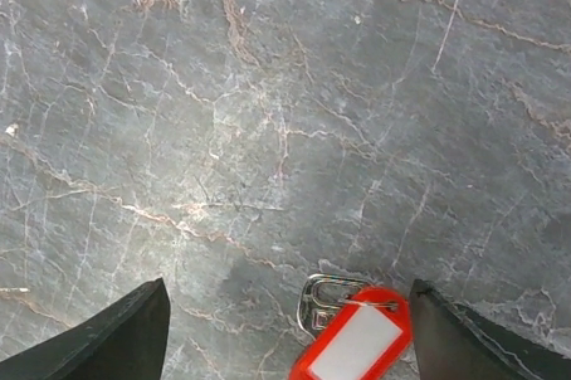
Q1. Left or right of the gripper: the red tag?
A1. right

